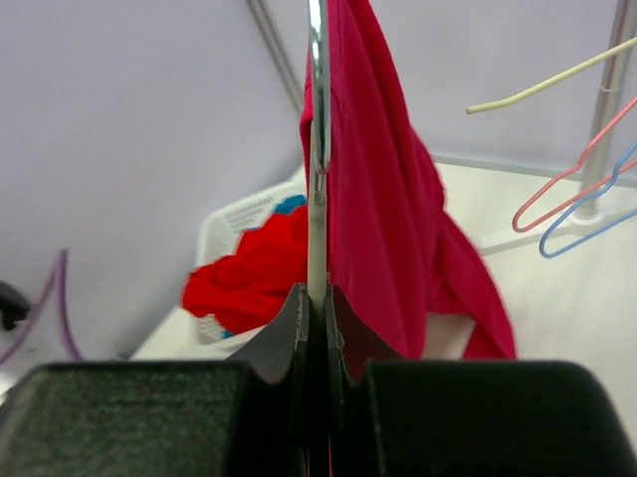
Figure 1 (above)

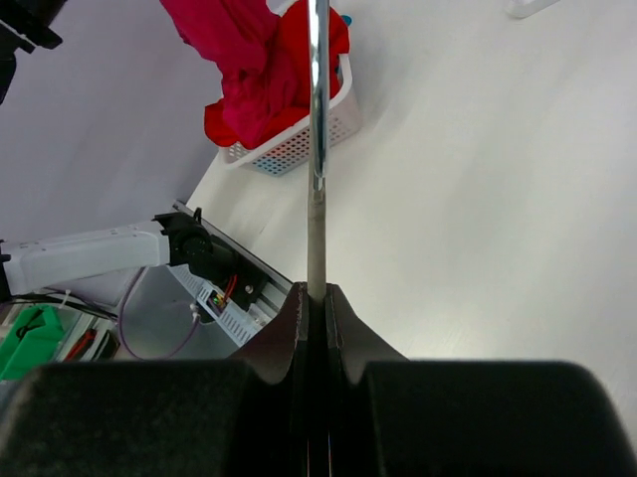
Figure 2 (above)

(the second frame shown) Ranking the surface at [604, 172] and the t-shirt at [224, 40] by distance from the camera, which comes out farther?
The t-shirt at [224, 40].

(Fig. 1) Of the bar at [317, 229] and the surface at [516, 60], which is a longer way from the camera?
The surface at [516, 60].

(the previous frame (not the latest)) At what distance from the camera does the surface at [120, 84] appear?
Approximately 69.2 centimetres.

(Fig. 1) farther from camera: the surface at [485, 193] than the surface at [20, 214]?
Yes.

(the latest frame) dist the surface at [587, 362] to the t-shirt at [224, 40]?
Approximately 54.7 centimetres.

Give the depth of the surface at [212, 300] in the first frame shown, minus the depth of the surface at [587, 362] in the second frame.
25.3 centimetres.

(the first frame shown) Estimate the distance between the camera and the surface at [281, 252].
Approximately 60.3 centimetres.

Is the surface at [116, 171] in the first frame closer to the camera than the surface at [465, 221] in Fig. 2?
No.

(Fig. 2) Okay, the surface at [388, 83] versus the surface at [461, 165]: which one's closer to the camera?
The surface at [461, 165].

